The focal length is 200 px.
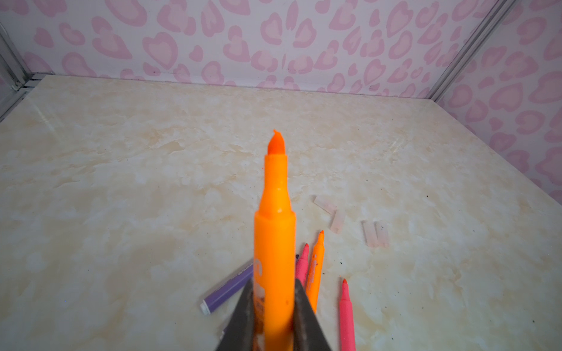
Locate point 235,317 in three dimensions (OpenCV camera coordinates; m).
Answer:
(-0.014, 0.040, 0.061)

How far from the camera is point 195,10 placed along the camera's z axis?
0.430 metres

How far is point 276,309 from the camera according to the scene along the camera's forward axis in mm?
63

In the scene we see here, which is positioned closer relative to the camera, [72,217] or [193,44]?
[72,217]

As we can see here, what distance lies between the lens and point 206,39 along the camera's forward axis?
0.473 meters

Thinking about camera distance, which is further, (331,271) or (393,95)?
(393,95)

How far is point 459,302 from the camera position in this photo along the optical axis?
289mm

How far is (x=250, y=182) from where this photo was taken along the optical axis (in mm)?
340

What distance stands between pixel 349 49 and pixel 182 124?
1.637 ft

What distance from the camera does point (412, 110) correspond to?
0.662 meters

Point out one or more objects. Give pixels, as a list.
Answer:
- orange pen [274,214]

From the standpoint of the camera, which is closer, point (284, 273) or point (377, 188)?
point (284, 273)

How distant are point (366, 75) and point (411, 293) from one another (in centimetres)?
59.6

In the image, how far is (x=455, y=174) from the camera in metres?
0.485

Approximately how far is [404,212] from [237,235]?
300 mm

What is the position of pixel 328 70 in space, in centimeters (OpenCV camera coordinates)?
(14.0, -29.5, 61.0)

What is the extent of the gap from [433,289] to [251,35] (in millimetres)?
589

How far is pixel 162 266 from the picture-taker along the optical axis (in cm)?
23.3
